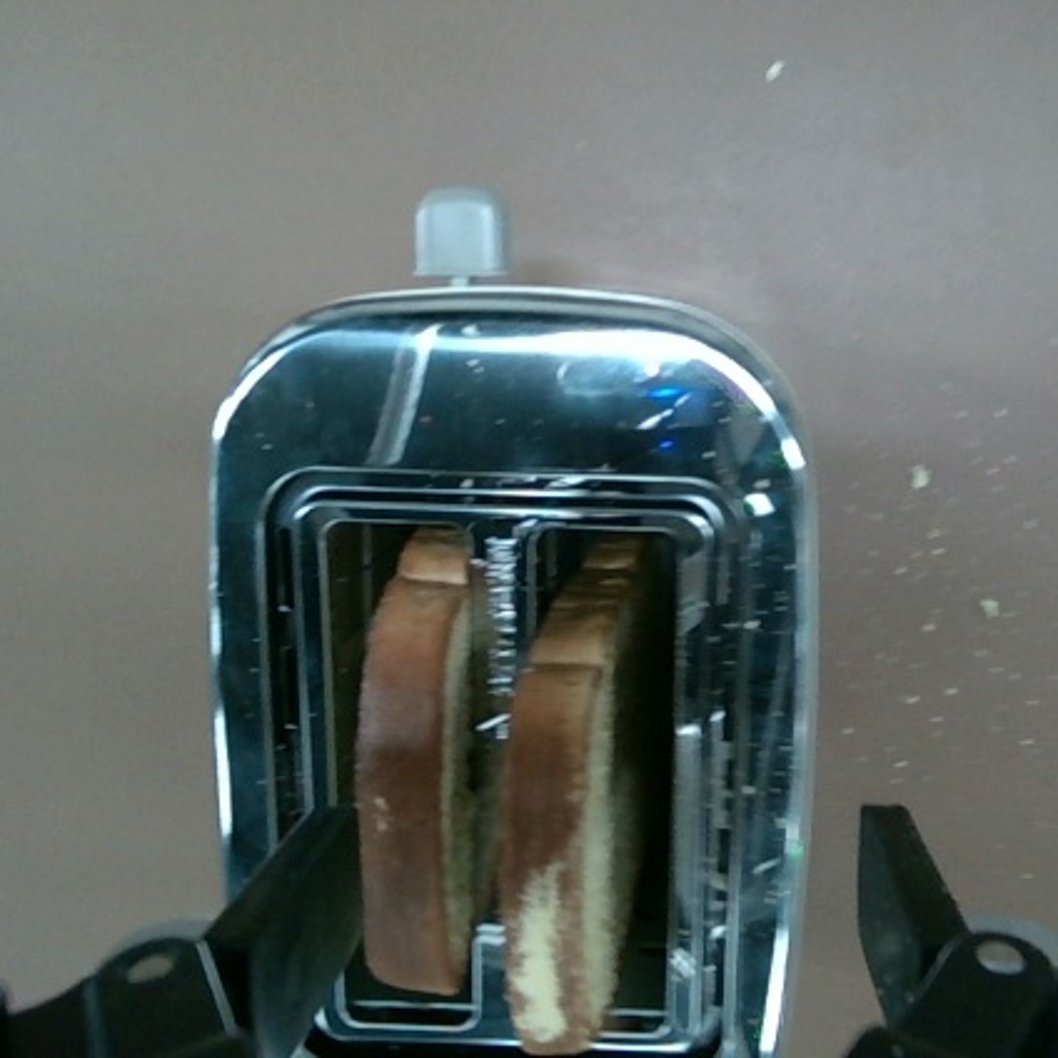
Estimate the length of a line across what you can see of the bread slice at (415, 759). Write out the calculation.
Real size ≈ 10.4 cm
Endpoints: (406, 545), (426, 991)
Apparent size = √((426 - 406)² + (991 - 545)²) = 446 px
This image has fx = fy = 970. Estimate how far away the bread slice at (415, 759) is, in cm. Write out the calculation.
Depth = focal length × real size / apparent size = 970 × 10.4 / 446 = 22.6 cm
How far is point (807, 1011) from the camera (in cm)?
45.7
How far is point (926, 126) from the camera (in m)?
0.391
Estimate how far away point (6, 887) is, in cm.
45.4
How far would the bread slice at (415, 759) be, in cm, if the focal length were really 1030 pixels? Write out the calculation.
Depth = focal length × real size / apparent size = 1030 × 10.4 / 446 = 24.0 cm
